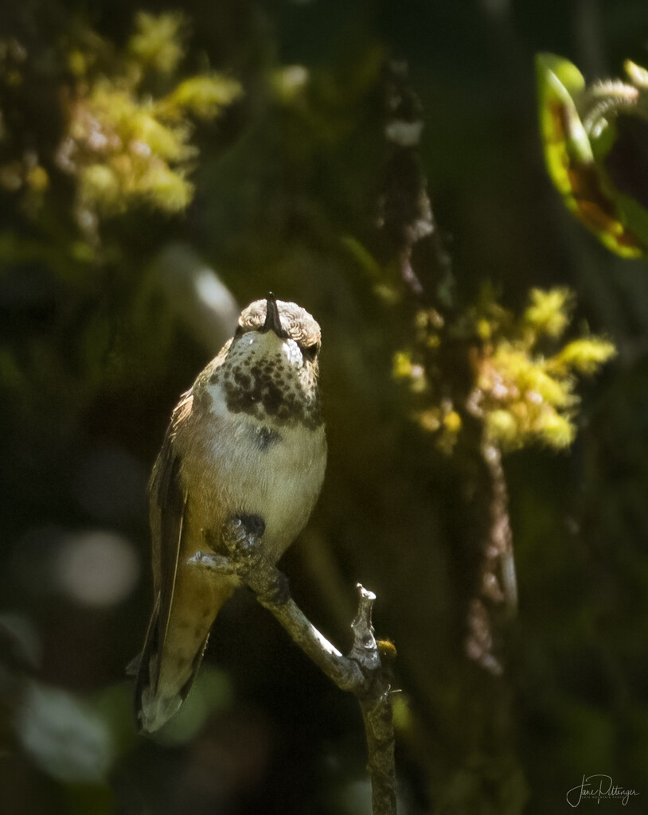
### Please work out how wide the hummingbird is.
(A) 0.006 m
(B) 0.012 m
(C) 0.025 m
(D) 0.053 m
(C)

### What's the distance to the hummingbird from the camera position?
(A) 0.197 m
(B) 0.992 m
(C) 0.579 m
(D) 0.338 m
(A)

